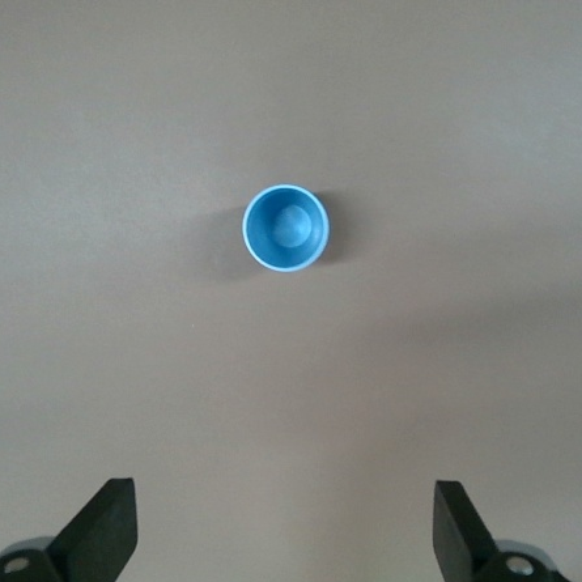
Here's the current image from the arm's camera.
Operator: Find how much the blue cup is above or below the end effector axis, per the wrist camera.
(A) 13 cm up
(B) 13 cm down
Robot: A
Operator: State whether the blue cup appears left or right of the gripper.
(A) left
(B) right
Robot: A
